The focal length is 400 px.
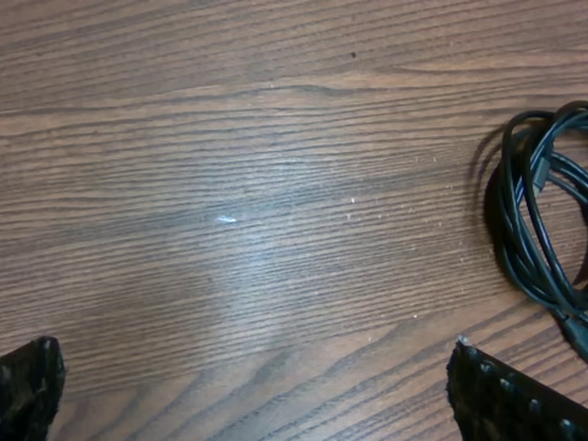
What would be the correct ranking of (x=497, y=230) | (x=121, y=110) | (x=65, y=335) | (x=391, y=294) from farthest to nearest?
(x=497, y=230)
(x=391, y=294)
(x=121, y=110)
(x=65, y=335)

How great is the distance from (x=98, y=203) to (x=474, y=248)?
233 mm

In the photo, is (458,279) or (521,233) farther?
(458,279)

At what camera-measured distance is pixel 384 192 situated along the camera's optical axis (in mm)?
257

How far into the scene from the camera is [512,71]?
29.6 cm

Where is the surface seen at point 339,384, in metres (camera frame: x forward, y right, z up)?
(0.232, 0.026, -0.094)

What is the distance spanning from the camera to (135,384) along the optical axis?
20.6cm

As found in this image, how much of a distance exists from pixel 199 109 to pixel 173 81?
0.077 ft

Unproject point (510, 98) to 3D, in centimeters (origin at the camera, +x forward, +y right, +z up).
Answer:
(29.1, 15.1, 8.6)

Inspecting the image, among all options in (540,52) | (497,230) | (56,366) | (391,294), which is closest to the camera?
(56,366)

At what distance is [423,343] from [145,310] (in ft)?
0.54

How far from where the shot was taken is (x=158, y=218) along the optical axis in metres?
0.22

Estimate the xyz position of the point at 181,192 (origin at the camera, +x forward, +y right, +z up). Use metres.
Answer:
(0.227, -0.065, 0.016)

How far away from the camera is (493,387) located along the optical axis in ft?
0.27

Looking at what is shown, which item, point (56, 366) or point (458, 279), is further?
point (458, 279)

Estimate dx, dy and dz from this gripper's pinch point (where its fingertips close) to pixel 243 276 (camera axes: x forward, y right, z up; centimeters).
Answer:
(13.4, -2.1, 0.2)

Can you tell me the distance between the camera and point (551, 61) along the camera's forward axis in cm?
30.5

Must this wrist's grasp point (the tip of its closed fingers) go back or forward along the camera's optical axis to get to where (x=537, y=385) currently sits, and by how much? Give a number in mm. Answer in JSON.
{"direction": "back", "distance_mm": 19}

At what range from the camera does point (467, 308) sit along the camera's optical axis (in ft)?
0.85

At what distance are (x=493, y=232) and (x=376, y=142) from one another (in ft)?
0.32

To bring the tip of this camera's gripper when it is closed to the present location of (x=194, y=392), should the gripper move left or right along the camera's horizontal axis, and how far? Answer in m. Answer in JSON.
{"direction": "left", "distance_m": 0.046}

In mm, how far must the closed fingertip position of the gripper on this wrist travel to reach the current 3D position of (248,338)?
134

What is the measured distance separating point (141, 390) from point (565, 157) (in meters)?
0.31

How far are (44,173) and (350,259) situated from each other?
0.18 m

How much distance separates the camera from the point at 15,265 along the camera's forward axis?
201 mm

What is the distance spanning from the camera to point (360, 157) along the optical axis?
25.7 cm

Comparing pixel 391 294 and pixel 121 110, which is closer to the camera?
pixel 121 110
